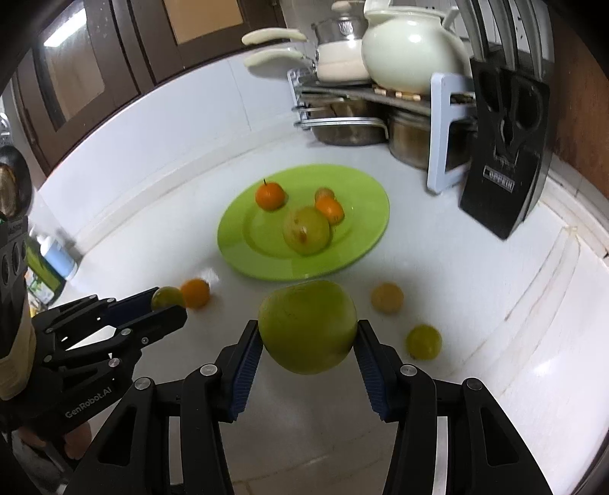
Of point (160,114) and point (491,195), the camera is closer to point (491,195).
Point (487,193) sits 0.207 metres from the camera.
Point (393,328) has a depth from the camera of 0.186 metres.
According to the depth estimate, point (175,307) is 0.139 metres from the camera.
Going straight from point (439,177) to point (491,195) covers 0.073 metres.
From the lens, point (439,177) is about 0.252 metres away.
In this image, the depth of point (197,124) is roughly 0.427 metres.
